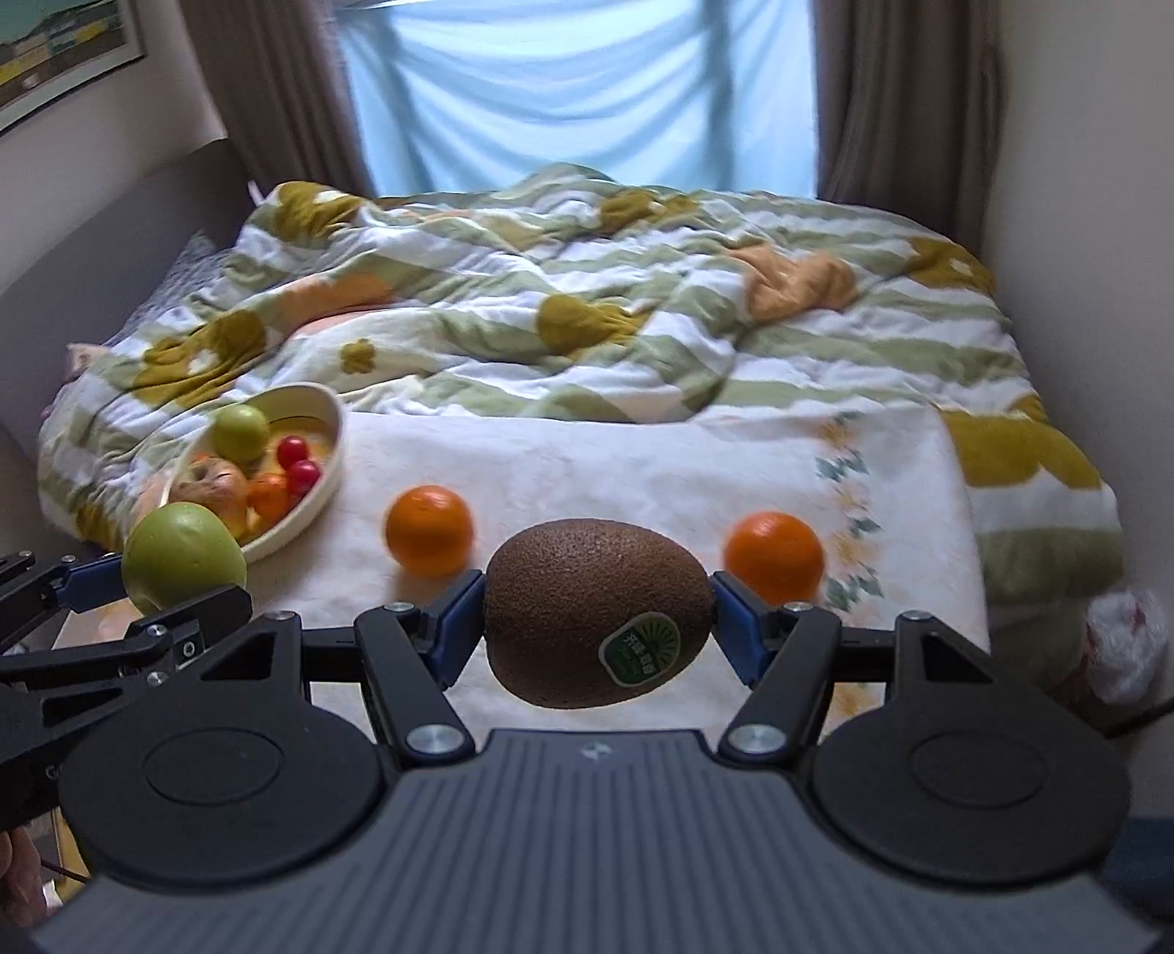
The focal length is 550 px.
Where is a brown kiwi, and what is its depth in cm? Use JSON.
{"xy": [596, 610], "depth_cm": 11.3}
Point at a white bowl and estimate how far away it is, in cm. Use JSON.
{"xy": [283, 402], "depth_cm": 44.2}
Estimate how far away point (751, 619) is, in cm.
10.2
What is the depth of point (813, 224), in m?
0.988
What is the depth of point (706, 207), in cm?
101.4
